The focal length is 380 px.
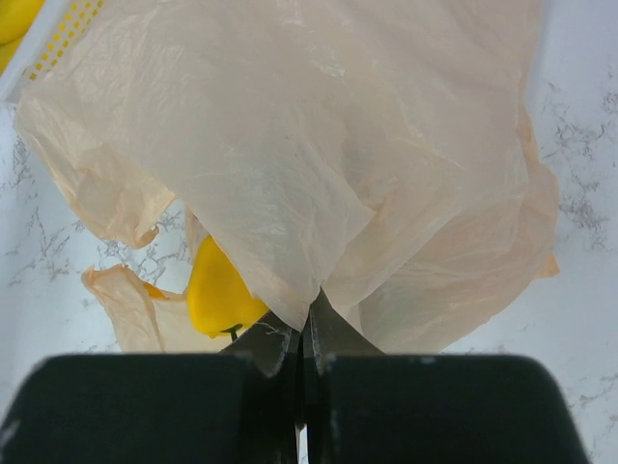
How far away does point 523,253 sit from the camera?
328mm

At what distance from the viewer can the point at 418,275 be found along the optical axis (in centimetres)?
32.2

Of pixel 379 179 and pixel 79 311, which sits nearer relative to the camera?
pixel 379 179

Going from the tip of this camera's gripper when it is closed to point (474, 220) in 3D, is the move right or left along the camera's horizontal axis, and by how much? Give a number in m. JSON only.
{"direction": "right", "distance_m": 0.144}

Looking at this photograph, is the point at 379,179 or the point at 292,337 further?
the point at 379,179

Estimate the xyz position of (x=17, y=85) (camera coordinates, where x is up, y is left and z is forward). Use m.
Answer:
(0.143, 0.281, 0.363)

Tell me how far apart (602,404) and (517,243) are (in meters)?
0.155

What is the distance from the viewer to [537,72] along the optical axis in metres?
0.347

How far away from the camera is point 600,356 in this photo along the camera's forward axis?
32.4 centimetres

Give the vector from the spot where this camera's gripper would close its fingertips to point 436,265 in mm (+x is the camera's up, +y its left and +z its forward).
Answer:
(-7, -112, 173)

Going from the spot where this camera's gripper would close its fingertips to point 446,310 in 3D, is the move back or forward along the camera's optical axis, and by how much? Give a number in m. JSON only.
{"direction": "forward", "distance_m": 0.182}

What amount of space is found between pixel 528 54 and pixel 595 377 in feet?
0.967

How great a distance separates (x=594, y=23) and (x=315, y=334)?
42.3 centimetres

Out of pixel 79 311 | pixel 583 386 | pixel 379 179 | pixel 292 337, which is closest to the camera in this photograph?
pixel 292 337

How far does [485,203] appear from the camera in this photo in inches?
12.46

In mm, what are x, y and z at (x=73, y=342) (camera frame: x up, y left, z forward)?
(-117, 250, 400)

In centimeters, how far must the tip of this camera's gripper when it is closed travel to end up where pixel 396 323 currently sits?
20.6

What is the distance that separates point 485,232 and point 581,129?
0.135 m

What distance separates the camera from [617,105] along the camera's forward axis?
33.5 cm

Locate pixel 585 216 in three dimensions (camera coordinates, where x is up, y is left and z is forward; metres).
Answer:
(0.015, -0.249, 0.333)

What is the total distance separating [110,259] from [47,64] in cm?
20.3

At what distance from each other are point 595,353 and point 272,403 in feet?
1.262

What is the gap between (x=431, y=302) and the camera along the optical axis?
12.94 inches

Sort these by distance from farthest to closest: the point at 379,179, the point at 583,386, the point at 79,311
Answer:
the point at 79,311, the point at 583,386, the point at 379,179

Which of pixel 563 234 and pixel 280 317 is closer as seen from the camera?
pixel 280 317

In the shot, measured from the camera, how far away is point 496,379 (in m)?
0.032

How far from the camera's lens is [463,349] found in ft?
1.121
